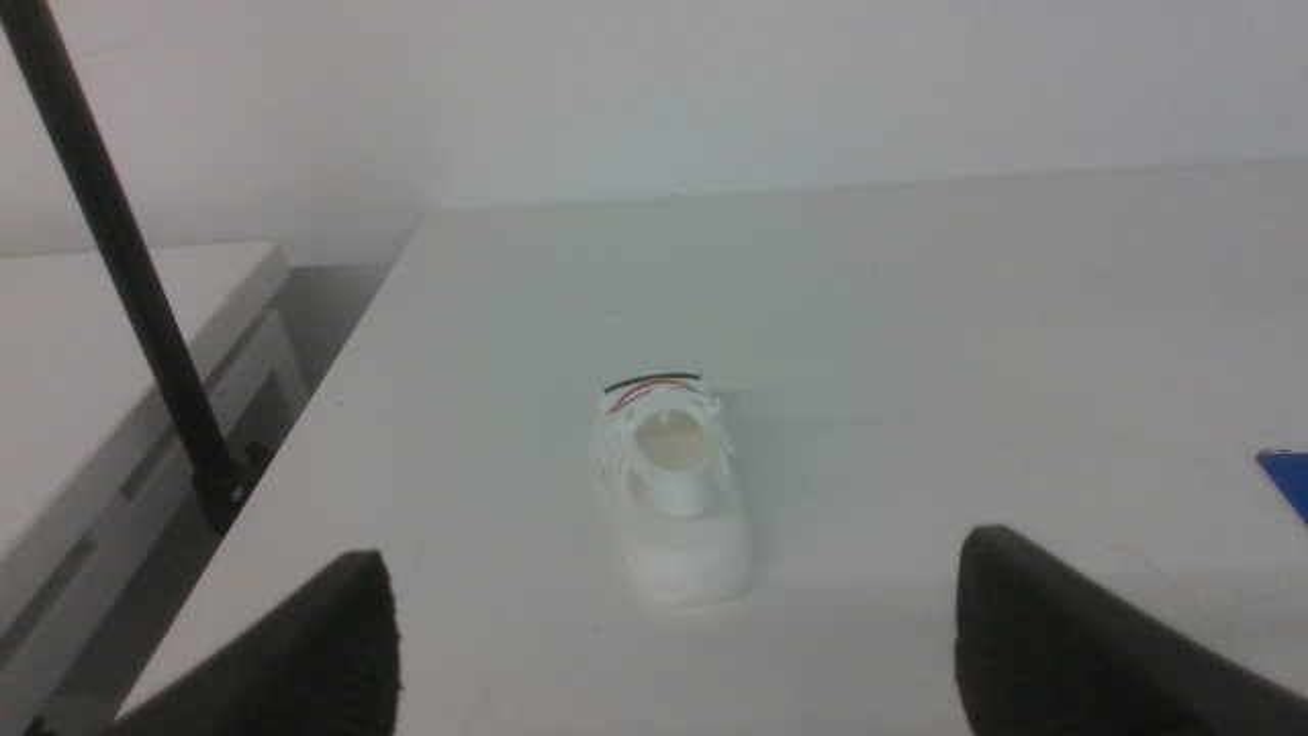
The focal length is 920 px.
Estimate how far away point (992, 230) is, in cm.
57.0
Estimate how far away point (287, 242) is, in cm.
67.0
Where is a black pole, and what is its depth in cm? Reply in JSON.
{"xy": [133, 289], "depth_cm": 43.2}
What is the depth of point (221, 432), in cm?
48.5
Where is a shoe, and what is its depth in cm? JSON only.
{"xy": [673, 491], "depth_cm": 32.2}
